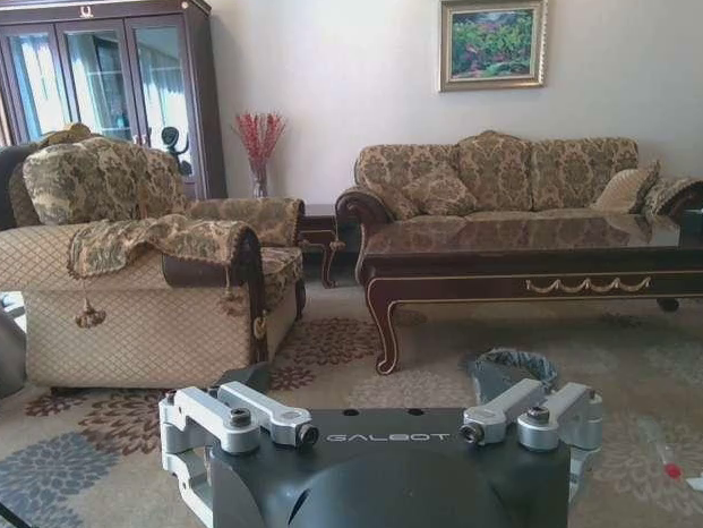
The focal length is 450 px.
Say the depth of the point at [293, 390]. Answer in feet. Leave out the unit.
5.6
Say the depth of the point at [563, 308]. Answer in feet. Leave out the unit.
8.2
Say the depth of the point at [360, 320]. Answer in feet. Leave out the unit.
8.1
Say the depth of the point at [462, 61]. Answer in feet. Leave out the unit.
11.3
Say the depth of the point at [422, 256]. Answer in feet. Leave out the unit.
5.5
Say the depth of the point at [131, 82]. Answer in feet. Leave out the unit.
10.7
